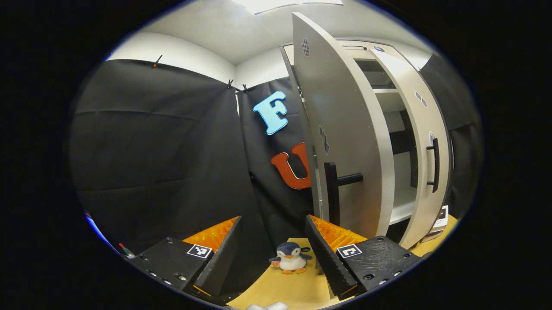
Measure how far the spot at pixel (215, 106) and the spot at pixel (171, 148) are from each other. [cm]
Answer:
48.6 cm.
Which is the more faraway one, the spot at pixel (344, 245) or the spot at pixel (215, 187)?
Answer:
The spot at pixel (215, 187).
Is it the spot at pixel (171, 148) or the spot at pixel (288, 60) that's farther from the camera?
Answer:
The spot at pixel (171, 148).
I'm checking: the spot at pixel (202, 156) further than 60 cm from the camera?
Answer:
Yep.
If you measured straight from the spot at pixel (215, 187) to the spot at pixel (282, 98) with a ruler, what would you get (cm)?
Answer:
91.6 cm.
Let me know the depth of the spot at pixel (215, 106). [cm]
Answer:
88.5 cm.
